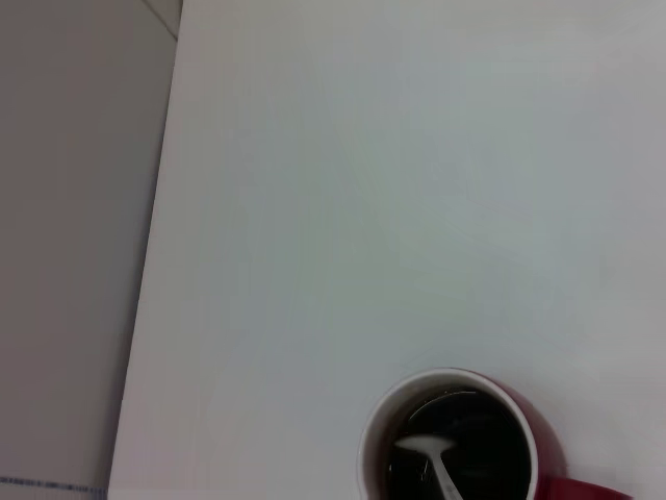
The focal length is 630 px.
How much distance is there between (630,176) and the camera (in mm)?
373

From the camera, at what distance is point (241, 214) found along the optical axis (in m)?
0.477

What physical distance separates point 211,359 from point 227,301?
42mm

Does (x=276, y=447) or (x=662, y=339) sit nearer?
(x=662, y=339)

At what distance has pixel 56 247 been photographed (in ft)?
1.385

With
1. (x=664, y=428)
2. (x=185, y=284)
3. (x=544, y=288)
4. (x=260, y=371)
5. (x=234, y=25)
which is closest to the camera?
(x=664, y=428)

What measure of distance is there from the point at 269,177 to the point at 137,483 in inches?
9.13

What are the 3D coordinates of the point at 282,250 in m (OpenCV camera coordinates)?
(-0.031, -0.002, 0.448)

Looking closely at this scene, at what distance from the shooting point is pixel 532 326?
0.360 meters

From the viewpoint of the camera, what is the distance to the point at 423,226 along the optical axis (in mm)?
412

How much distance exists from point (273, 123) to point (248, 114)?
0.028 metres

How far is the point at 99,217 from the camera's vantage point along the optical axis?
0.460m

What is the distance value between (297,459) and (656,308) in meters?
0.219

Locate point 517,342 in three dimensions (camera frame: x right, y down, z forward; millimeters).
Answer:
(108, 51, 360)

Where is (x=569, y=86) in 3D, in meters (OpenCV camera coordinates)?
(0.156, -0.106, 0.411)

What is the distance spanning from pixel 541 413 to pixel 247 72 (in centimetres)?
35.5

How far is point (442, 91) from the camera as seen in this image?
448mm

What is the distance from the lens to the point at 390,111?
1.507 ft

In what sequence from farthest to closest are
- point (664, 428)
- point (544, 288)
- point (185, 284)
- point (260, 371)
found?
point (185, 284) > point (260, 371) > point (544, 288) > point (664, 428)

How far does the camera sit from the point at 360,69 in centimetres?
48.6

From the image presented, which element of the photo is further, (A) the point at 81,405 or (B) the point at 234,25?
(B) the point at 234,25

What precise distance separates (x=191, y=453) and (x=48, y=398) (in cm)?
9.7

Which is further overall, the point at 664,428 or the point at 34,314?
the point at 34,314
